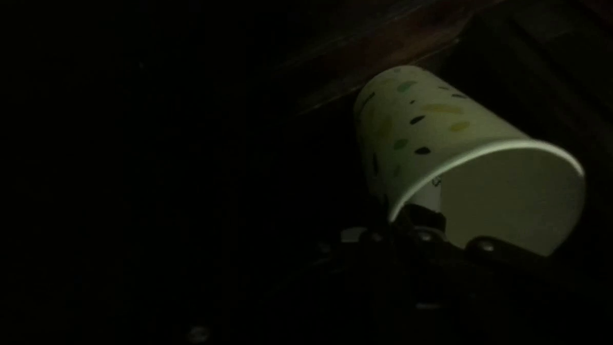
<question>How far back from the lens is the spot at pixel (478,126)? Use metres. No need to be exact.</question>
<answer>Looks like 0.14m.</answer>
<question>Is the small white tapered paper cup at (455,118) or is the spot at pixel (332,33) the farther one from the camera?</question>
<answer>My answer is the spot at pixel (332,33).</answer>
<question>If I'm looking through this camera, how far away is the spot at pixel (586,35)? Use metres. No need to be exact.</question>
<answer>Estimated at 0.17m.</answer>
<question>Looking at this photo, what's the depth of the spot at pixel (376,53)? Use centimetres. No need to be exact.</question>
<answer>It's roughly 22cm from the lens.</answer>
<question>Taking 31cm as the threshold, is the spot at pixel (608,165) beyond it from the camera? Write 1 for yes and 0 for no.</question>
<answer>0</answer>
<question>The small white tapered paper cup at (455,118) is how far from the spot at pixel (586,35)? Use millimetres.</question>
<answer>Around 81mm.</answer>
